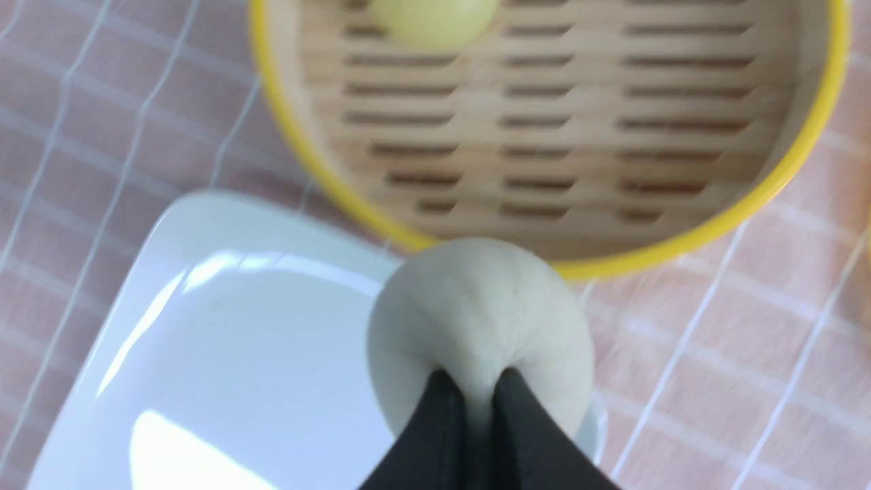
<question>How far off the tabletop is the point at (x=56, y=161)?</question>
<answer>around 0 mm</answer>
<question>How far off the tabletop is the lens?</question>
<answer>around 291 mm</answer>
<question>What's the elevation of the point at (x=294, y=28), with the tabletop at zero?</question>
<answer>around 40 mm</answer>
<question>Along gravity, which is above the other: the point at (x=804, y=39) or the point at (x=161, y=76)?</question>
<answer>the point at (x=804, y=39)</answer>
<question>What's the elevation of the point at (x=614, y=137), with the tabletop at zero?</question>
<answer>around 25 mm</answer>
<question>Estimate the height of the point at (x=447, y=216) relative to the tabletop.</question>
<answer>around 24 mm</answer>
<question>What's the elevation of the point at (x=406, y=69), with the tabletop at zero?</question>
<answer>around 24 mm</answer>
